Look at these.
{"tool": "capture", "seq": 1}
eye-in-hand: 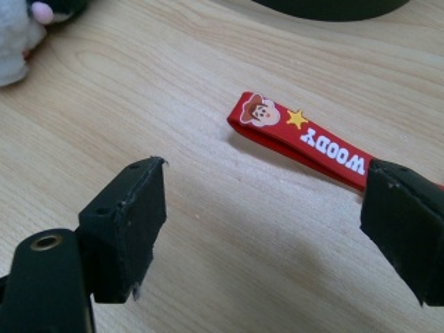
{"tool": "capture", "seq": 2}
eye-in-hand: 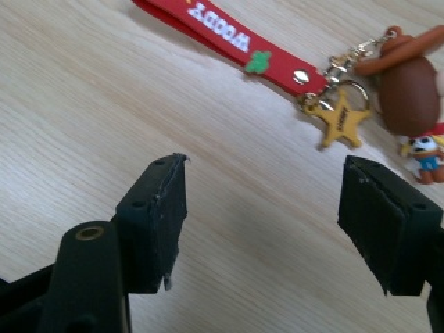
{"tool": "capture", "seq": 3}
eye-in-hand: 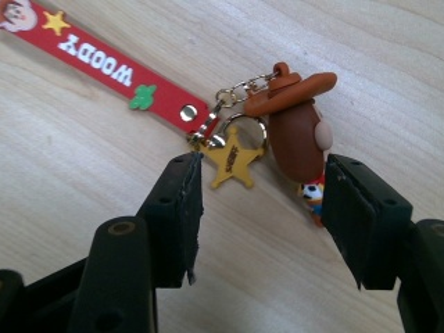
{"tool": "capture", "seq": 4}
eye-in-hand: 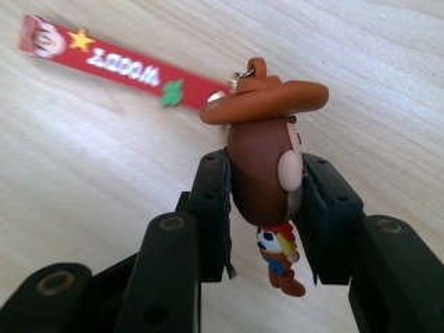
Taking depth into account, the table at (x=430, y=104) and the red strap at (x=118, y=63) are 15.3 cm apart.
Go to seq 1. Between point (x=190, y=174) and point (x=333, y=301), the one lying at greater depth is point (x=190, y=174).
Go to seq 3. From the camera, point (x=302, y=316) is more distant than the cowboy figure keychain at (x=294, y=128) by 3.0 cm.
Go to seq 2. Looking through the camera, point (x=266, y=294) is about 13.8 cm away.
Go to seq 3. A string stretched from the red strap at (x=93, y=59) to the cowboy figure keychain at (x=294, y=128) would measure 9.4 cm.
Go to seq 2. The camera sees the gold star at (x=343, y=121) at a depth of 14.5 cm.
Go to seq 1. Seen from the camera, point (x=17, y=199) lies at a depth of 13.8 cm.
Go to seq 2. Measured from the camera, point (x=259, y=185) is 14.5 cm away.
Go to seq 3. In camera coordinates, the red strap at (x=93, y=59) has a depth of 13.6 cm.
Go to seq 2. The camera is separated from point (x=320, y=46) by 15.6 cm.
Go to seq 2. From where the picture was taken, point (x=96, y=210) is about 14.1 cm away.
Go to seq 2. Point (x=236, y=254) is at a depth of 14.0 cm.
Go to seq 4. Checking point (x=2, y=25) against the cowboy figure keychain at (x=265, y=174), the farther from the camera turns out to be point (x=2, y=25).
